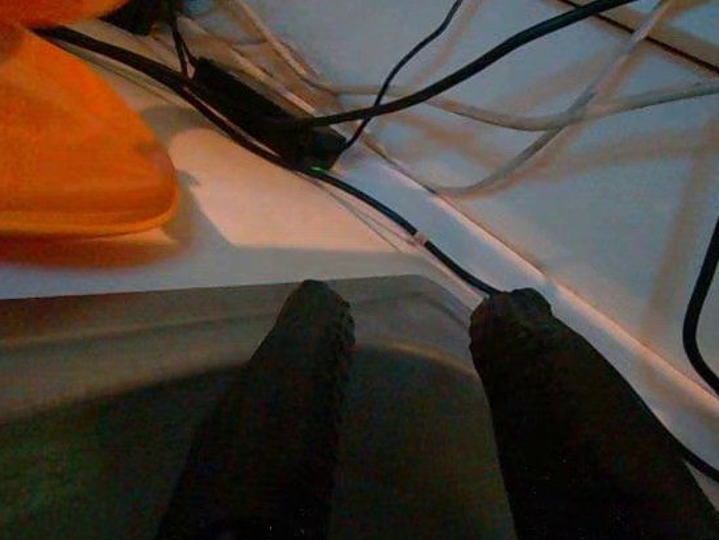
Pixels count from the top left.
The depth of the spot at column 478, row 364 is 9.8 centimetres.
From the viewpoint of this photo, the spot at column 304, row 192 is 36.3 centimetres away.
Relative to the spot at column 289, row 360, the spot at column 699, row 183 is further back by 22.4 centimetres.
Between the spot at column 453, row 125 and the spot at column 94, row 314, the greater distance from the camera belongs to the spot at column 453, row 125.
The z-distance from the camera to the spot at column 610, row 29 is 31.7 centimetres.
